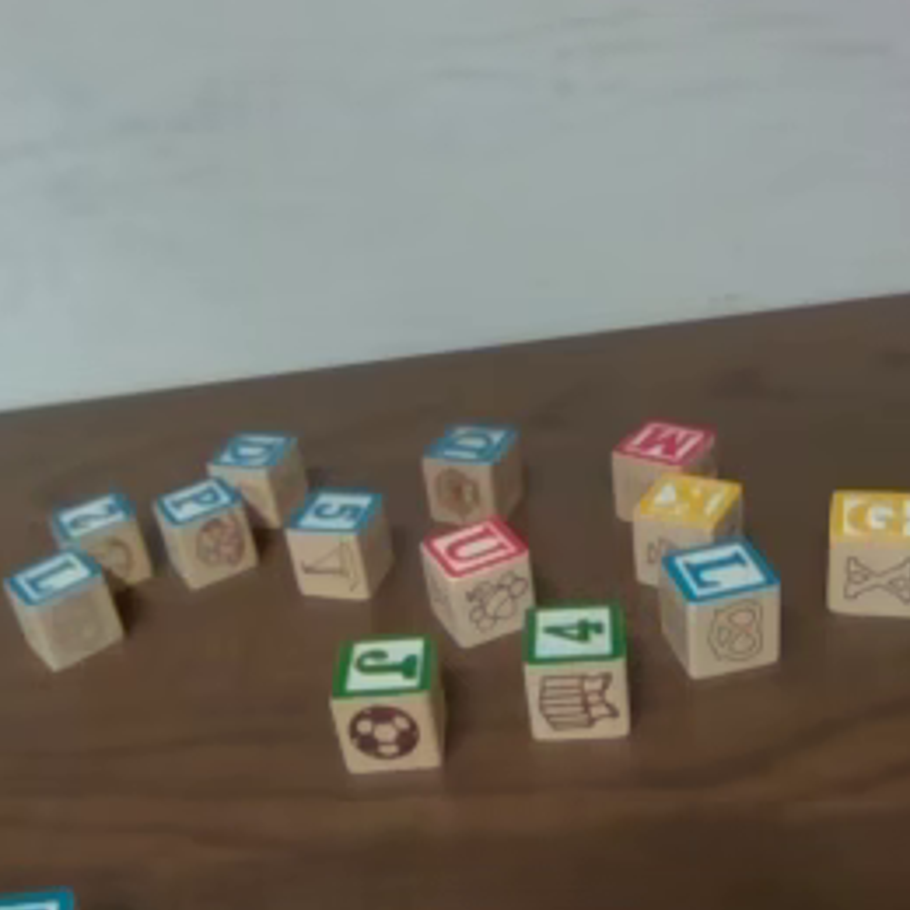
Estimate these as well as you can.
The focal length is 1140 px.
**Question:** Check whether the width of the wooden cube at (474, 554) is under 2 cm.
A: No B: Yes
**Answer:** A

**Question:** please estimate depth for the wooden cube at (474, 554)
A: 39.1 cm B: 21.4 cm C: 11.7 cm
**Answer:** A

